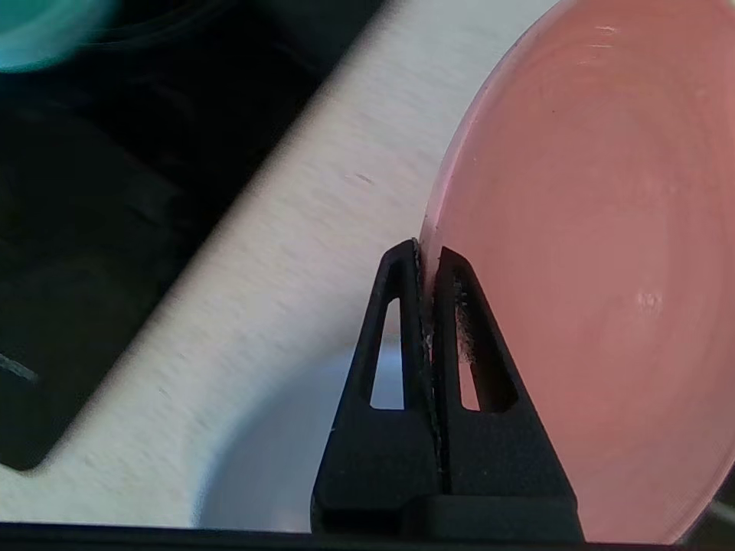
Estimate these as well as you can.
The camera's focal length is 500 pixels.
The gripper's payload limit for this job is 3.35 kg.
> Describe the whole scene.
A black two-fingered gripper is holding the rim of a pink dish above a pale, speckled surface. A whitish-blue rounded object sits below it, out of focus. At the upper left is a dark, glossy surface with part of a teal object at the corner.
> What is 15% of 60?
15% of 60 is 9.
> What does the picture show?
It shows a black gripper pinching the edge of a pink dish over a light-coloured surface.
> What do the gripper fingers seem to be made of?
Black plastic or rubber
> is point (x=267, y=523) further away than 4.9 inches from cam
Yes.
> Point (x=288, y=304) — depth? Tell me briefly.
Somewhere near 10.6 inches.
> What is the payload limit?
The payload limit is 3.35 kg.
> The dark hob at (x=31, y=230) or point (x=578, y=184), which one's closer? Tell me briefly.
Point (x=578, y=184) is nearer the lens.
